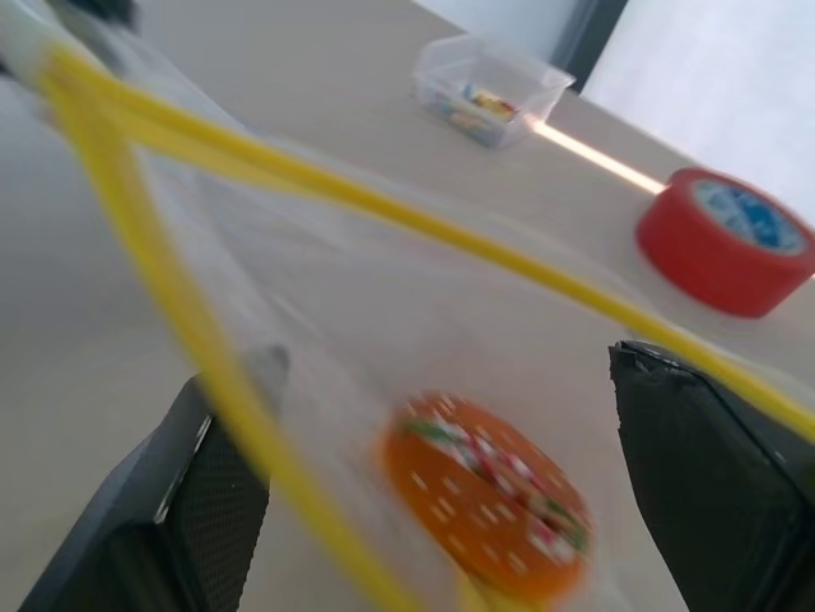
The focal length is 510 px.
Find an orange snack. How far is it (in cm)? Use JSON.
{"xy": [493, 500], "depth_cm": 15.2}
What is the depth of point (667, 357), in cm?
8.8
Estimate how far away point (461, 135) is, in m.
0.399
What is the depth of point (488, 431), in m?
0.171
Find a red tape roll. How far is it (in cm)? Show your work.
Location: (722, 241)
Endpoints: (659, 195), (793, 291)
Size in pixels = sqrt((793 - 659)^2 + (291 - 195)^2) = 165 px
Physical size ≈ 10.5 cm
Depth = focal length * physical size / size in pixels = 510 * 10.5 / 165 = 32.5 cm
